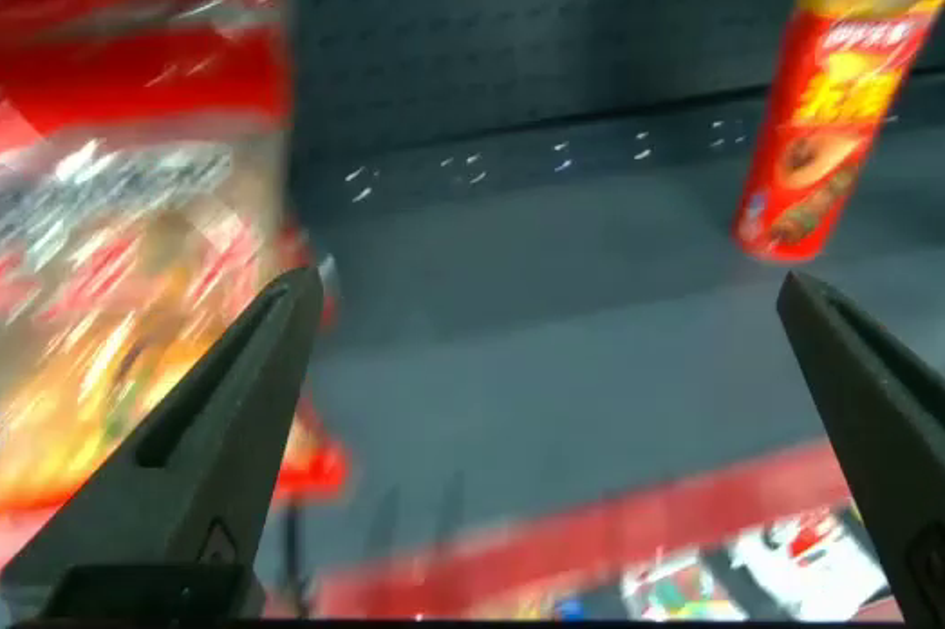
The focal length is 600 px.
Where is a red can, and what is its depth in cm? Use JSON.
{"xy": [823, 112], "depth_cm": 35.3}
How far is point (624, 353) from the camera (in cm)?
35.2
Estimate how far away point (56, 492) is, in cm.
25.7
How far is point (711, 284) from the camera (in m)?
0.40
